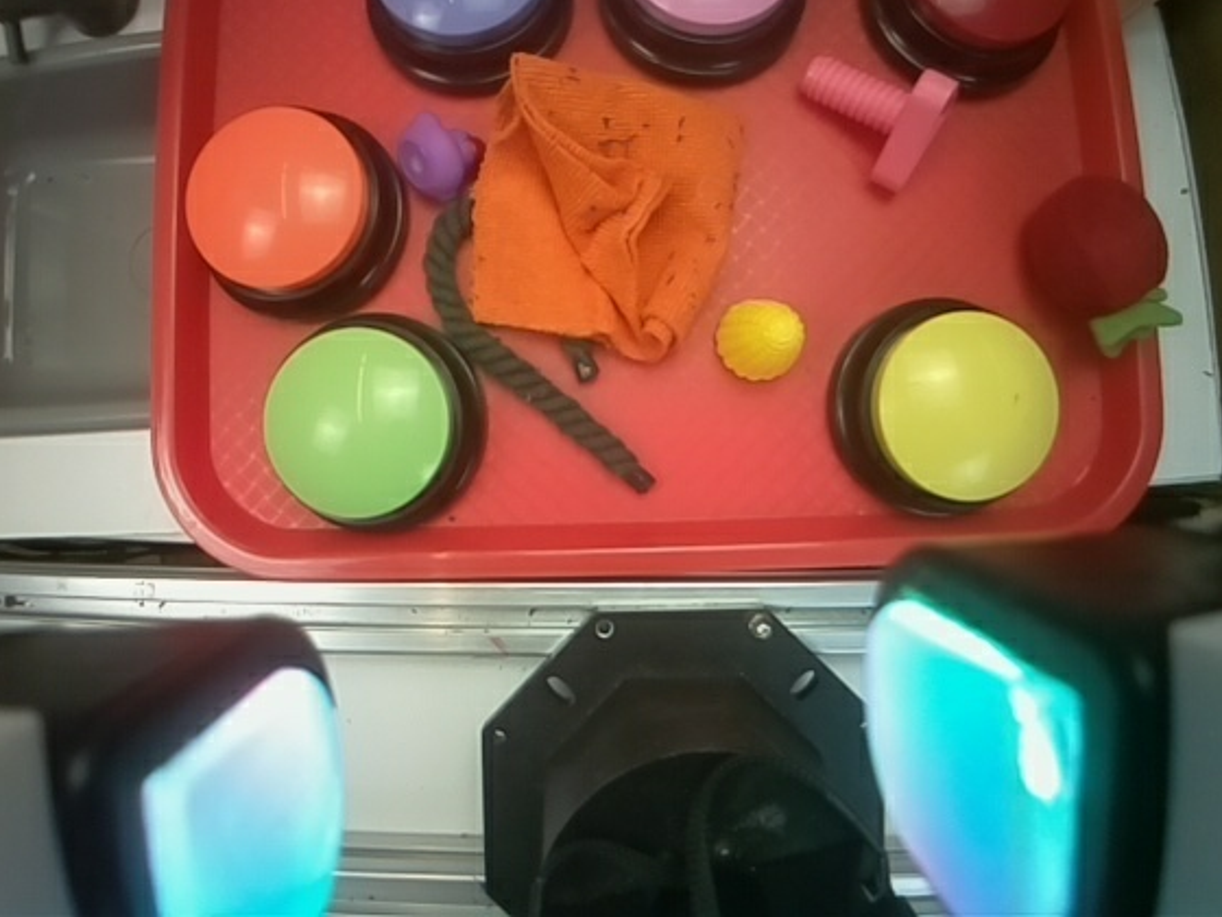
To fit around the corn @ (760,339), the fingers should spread 3 cm.
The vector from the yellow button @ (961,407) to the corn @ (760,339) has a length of 8 cm.
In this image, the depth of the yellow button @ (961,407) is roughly 26 cm.
